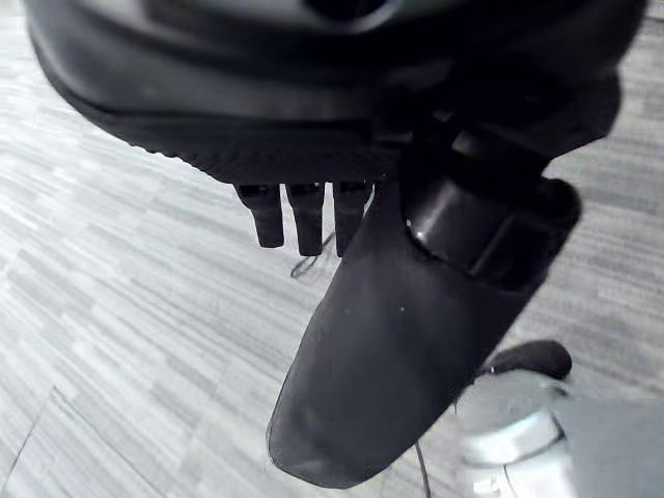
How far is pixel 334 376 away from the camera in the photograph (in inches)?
3.59

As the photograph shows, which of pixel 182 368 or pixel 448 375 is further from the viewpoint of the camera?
pixel 182 368

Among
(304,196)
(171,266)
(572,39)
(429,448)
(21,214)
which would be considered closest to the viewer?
(572,39)

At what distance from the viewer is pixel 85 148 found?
1.186m

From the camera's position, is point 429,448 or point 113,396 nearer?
point 429,448

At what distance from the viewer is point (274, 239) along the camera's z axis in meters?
0.164

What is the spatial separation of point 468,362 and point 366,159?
0.052m

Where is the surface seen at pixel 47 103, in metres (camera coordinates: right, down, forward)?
(-1.382, -0.734, 1.398)

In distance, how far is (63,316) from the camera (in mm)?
974

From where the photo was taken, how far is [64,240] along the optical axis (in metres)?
1.077

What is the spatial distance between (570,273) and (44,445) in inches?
53.76

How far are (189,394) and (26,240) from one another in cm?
101.8

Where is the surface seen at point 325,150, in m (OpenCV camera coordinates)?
(-0.005, -0.023, 0.065)

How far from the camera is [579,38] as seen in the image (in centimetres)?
4.2

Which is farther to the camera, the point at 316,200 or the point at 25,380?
the point at 25,380

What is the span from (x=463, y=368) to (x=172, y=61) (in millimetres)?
79

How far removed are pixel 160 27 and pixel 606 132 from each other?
0.099 meters

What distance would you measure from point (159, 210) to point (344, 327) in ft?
3.504

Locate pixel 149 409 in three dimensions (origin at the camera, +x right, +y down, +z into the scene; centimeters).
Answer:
(-49.4, 36.6, 77.6)

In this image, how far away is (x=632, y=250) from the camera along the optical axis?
480 millimetres

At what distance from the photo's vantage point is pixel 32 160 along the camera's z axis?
1.309 meters

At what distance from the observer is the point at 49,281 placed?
41.16 inches

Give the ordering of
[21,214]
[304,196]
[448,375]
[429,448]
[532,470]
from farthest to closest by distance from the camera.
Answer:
1. [21,214]
2. [429,448]
3. [532,470]
4. [304,196]
5. [448,375]
